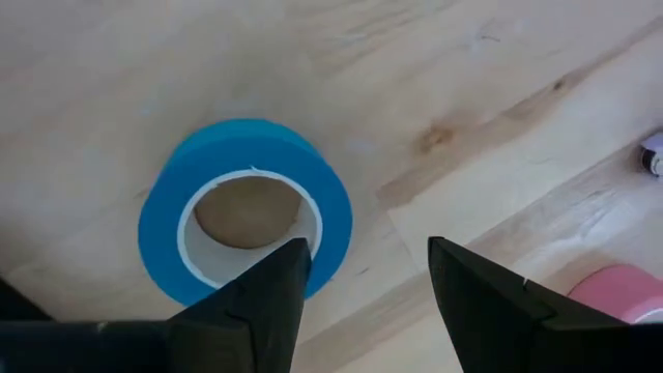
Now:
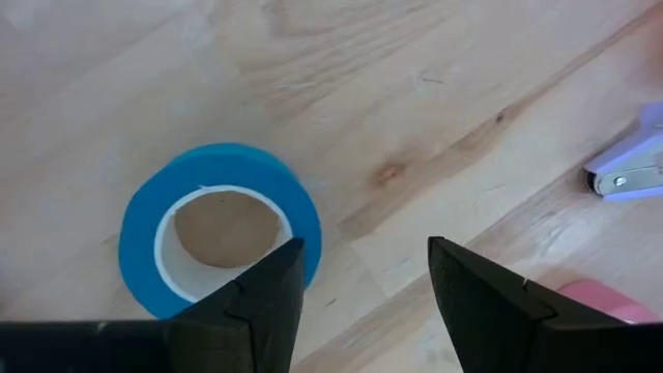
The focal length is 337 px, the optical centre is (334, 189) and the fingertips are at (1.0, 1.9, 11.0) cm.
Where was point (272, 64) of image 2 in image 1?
[323, 10]
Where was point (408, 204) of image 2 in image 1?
[451, 173]
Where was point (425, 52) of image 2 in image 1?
[487, 3]
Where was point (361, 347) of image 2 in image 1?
[389, 318]
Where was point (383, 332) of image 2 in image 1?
[413, 304]
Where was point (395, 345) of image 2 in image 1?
[423, 318]
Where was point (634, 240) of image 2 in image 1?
out of view
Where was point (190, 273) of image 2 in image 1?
[211, 255]
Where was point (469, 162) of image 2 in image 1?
[520, 131]
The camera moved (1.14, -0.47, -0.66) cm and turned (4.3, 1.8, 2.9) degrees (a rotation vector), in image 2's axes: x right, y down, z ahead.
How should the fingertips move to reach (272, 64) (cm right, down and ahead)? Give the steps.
Match in image 1: (323, 10)
Lens distortion: small
Without the rotation = (323, 10) rotated by (-4.3, -1.8, -2.9) degrees = (305, 42)
Shift in x = 305 - 272 = 33 px
Pixels from centre = 305 - 334 = -29 px
Depth = (focal length · move right - pixels from centre · move ahead) / shift = (337 · 1.14 - (-29) · (-0.66)) / 33 = (384.18 - 19.14) / 33 = 365.04 / 33 = 11.1 cm
Right of the camera = (x - centre x) · depth / focal length = (272 - 334) · 11.1 / 337 = -2.0 cm
Down from the camera = (y - centre y) · depth / focal length = (64 - 189) · 11.1 / 337 = -4.1 cm
From the fingertips = (right, down, depth) - fingertips = (-2.0, -4.1, 11.1) - (1.0, 1.9, 11.0) = (-3.0, -6.0, 0.1) cm
Is that point where the fingertips would close? no
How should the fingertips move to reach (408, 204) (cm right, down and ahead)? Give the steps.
Match in image 1: (451, 173)
Lens distortion: small
Without the rotation = (451, 173) rotated by (-4.3, -1.8, -2.9) degrees = (439, 193)
Shift in x = 439 - 408 = 31 px
Pixels from centre = 439 - 334 = 105 px
Depth = (focal length · move right - pixels from centre · move ahead) / shift = (337 · 1.14 - 105 · (-0.66)) / 31 = (384.18 - (-69.3)) / 31 = 453.48 / 31 = 14.6 cm
Right of the camera = (x - centre x) · depth / focal length = (408 - 334) · 14.6 / 337 = 3.2 cm
Down from the camera = (y - centre y) · depth / focal length = (204 - 189) · 14.6 / 337 = 0.6 cm
From the fingertips = (right, down, depth) - fingertips = (3.2, 0.6, 14.6) - (1.0, 1.9, 11.0) = (2.2, -1.3, 3.6) cm
Is that point where the fingertips would close? no
